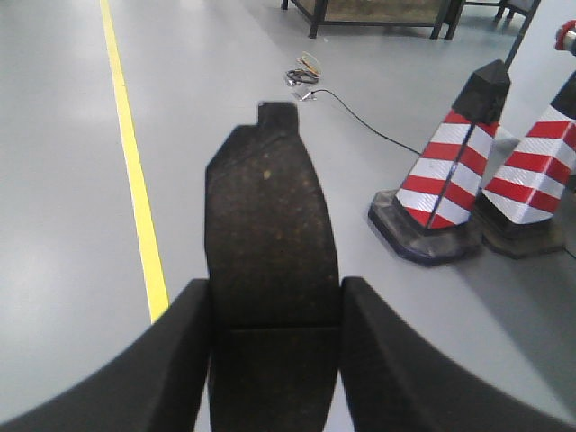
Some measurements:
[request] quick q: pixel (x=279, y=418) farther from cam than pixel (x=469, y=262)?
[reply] nope
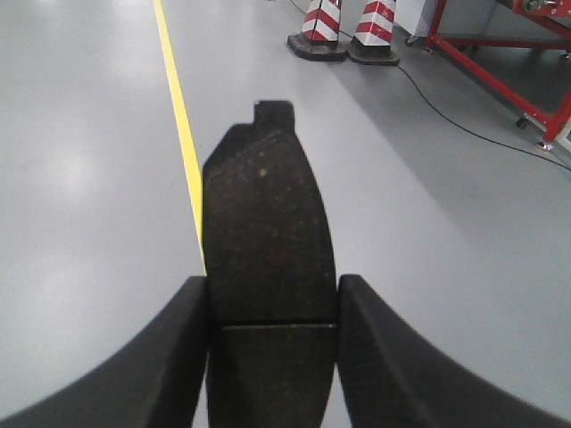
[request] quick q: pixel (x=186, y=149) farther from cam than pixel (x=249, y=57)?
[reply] nope
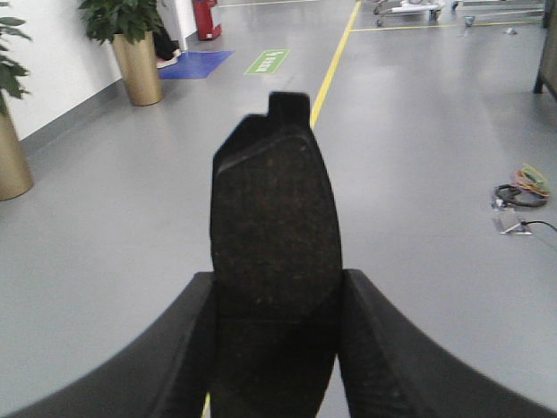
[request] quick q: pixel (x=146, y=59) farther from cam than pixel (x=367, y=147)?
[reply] yep
